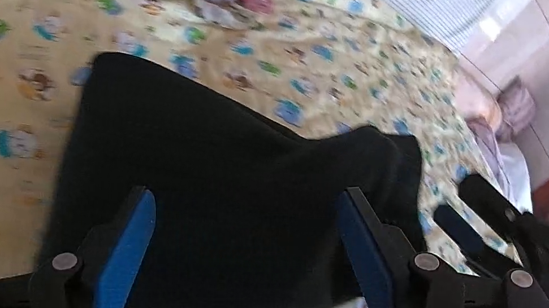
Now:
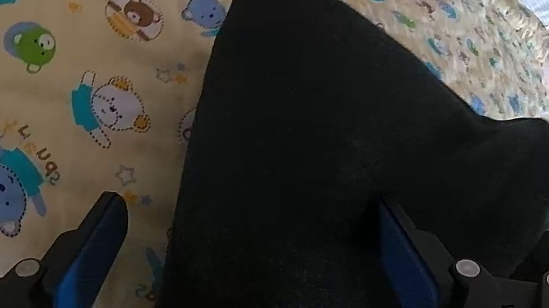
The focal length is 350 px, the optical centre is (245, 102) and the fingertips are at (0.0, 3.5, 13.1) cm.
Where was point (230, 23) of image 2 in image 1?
[86, 92]
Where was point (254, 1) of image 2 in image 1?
[103, 74]
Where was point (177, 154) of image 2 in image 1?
[56, 176]
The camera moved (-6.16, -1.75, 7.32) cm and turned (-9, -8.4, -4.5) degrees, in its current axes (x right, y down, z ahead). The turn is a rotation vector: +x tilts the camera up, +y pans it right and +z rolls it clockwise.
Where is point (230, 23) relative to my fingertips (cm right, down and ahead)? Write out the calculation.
Match in image 1: (86, 92)
Lens distortion: too large to triangulate
Depth ≈ 13.2 cm
Right of the camera = (x - centre x) × depth / focal length = (230 - 245) × 13.2 / 350 = -0.6 cm
Down from the camera = (y - centre y) × depth / focal length = (23 - 102) × 13.2 / 350 = -3.0 cm
From the fingertips = (right, down, depth) - fingertips = (-0.6, -3.0, 13.2) - (0.0, 3.5, 13.1) = (-0.6, -6.5, 0.1) cm
Would the fingertips close on that exact spot? no
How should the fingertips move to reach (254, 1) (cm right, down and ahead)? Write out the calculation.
Match in image 1: (103, 74)
Lens distortion: too large to triangulate
Depth ≈ 13.4 cm
Right of the camera = (x - centre x) × depth / focal length = (254 - 245) × 13.4 / 350 = 0.3 cm
Down from the camera = (y - centre y) × depth / focal length = (1 - 102) × 13.4 / 350 = -3.9 cm
From the fingertips = (right, down, depth) - fingertips = (0.3, -3.9, 13.4) - (0.0, 3.5, 13.1) = (0.3, -7.4, 0.3) cm
Would the fingertips close on that exact spot? no
